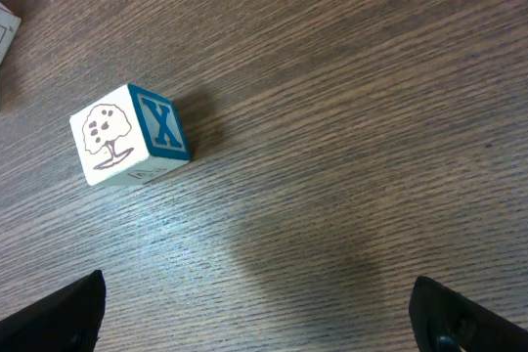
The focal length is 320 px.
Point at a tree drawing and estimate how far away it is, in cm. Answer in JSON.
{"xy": [106, 126], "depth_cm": 11.8}
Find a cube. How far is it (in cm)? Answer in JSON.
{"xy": [127, 131], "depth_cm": 11.6}
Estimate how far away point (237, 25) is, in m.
0.14
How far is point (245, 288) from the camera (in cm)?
13.2
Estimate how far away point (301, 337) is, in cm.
12.4
